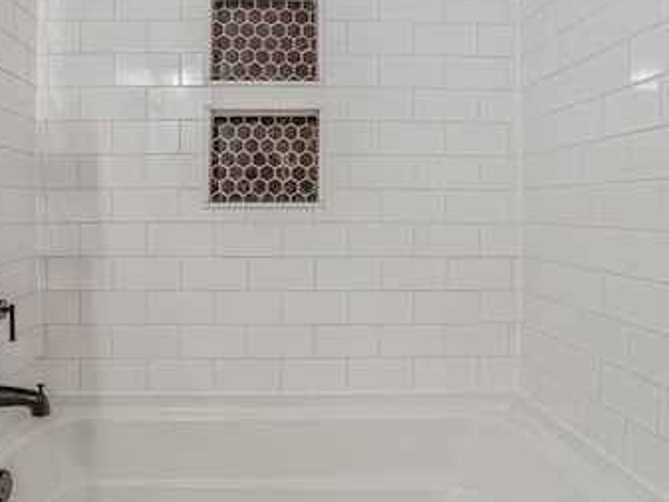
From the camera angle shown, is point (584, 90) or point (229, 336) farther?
point (229, 336)

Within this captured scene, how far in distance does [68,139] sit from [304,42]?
2.63ft

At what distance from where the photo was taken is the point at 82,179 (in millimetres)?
1849

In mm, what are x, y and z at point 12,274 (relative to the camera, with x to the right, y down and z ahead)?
(-896, 67, 1643)

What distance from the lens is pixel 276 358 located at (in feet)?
6.40

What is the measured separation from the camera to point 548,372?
1.83 meters

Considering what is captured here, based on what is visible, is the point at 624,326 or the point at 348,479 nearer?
the point at 624,326

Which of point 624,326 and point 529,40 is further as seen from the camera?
point 529,40

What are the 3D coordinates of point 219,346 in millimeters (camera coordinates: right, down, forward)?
(-366, 297, 1924)

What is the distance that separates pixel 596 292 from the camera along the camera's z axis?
1.57m

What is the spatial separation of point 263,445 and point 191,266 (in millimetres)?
591

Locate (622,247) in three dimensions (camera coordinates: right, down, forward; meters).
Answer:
(0.63, -0.01, 1.45)

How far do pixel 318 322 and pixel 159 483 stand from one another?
0.68 meters

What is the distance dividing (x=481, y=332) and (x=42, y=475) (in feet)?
4.50

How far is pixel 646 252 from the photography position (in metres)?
1.37

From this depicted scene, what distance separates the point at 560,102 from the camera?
1734 mm

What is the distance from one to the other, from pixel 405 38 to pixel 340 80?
24 cm

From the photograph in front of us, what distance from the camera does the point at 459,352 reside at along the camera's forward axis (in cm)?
202

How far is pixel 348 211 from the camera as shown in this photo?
6.42 ft

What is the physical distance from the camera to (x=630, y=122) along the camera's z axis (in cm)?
141

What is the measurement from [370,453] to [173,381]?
0.64 metres
